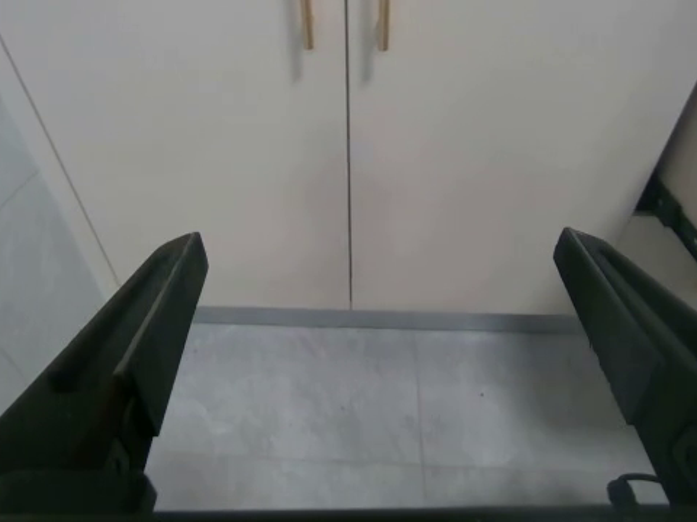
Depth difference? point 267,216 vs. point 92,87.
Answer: about 132 mm
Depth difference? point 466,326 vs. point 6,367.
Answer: about 337 mm
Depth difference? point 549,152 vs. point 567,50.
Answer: about 90 mm
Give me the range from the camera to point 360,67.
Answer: about 568 mm
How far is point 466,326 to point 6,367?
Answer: about 772 mm
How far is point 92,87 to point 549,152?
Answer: about 600 mm
